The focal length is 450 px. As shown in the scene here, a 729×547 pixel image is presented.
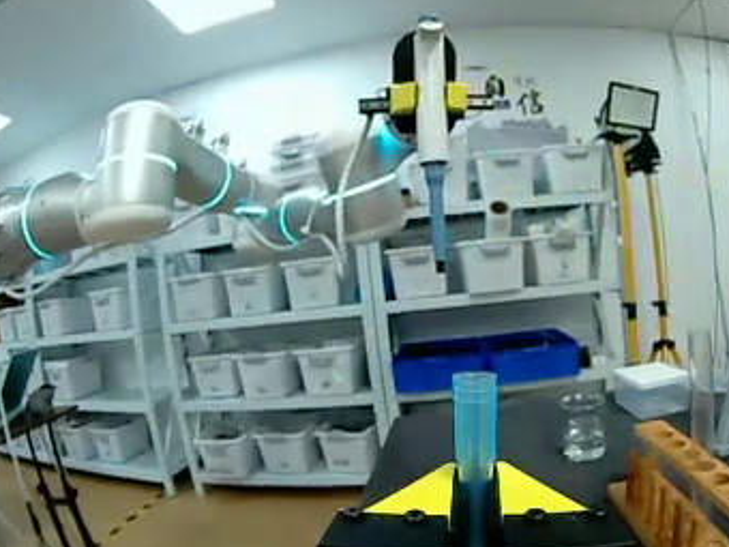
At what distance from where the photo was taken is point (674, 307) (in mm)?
2224

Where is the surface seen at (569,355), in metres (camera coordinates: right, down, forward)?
(0.895, 0.360, 1.829)

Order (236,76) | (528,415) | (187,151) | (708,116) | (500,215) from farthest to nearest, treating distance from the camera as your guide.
(236,76), (708,116), (500,215), (528,415), (187,151)

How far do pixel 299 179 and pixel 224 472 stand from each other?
5.176ft

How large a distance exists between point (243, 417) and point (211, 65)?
89.87 inches

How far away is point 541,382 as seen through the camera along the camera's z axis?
1867mm

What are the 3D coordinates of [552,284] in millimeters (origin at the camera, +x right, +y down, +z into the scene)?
(842, 43, 1922)

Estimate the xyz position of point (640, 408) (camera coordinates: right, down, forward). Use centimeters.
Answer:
(44.5, 22.3, 62.0)

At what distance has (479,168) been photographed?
80.18 inches

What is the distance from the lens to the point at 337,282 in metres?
2.17

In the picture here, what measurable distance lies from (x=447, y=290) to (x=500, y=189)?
0.55m

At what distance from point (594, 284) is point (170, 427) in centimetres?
255.0

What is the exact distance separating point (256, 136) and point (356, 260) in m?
1.29

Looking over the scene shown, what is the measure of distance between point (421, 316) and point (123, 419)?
2.17 metres

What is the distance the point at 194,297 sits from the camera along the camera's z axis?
229.5cm

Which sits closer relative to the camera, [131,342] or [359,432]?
[359,432]

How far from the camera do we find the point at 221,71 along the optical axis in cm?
287.7

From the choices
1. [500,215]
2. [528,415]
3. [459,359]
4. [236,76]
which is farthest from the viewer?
[236,76]

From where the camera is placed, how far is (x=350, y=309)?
2104mm

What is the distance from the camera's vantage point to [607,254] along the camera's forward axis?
219.9 centimetres

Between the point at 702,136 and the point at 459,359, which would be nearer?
the point at 459,359

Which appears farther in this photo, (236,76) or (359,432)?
(236,76)

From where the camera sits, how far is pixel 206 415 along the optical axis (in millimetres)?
2651
